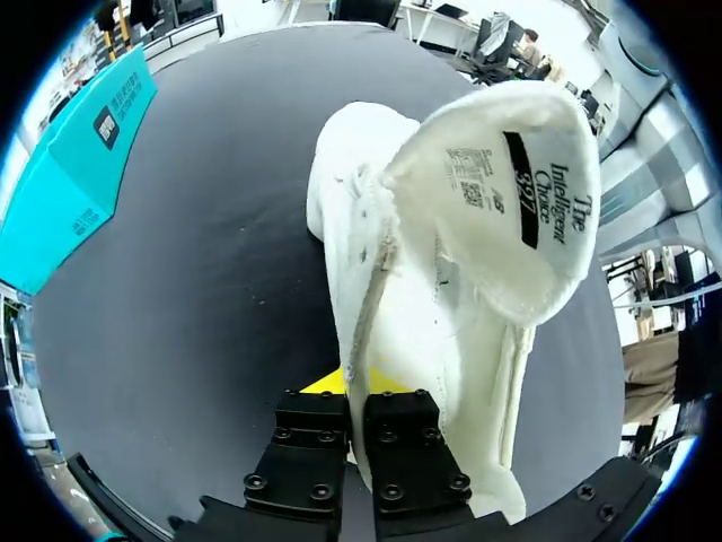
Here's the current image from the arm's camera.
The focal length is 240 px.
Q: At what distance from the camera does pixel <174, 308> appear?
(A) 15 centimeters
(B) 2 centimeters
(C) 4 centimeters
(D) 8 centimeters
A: A
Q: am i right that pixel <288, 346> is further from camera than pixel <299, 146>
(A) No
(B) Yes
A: A
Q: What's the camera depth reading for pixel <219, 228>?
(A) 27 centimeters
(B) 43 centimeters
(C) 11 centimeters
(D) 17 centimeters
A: D
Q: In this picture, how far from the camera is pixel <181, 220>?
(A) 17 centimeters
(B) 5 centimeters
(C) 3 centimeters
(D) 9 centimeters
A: A
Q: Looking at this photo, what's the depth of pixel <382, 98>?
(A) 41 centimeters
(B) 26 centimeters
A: B
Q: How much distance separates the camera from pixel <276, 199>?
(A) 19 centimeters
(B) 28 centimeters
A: A
